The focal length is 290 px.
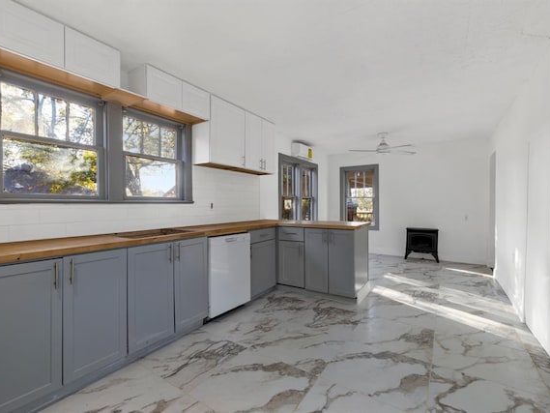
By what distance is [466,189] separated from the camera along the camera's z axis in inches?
234

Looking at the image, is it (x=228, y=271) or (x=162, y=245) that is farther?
(x=228, y=271)

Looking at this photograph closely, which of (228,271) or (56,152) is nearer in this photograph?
(56,152)

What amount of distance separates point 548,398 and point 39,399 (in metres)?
3.17

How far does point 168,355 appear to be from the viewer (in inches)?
92.1

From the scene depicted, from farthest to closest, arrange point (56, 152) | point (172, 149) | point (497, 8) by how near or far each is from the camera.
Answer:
point (172, 149)
point (56, 152)
point (497, 8)

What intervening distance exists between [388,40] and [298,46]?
723 millimetres

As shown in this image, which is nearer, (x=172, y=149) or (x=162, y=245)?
(x=162, y=245)

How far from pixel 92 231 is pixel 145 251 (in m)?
0.62

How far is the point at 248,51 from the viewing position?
8.26ft

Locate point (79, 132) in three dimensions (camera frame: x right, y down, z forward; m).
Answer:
(-1.73, -0.65, 2.48)

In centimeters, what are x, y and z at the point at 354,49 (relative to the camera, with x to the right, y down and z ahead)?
(68, -135, 248)

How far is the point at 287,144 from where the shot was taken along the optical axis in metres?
5.69

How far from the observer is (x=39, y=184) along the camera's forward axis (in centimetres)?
222

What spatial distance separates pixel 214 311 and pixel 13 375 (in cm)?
162

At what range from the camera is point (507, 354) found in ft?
7.83

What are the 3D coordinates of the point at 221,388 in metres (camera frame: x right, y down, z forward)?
(-0.36, 1.23, 1.93)

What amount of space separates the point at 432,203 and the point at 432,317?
149 inches

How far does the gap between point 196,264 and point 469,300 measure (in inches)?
134

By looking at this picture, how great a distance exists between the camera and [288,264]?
395 centimetres

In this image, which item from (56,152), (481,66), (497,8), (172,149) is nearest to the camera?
(497,8)

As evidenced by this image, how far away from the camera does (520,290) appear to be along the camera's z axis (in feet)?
10.4

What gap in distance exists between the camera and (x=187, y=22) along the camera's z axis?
2.11m
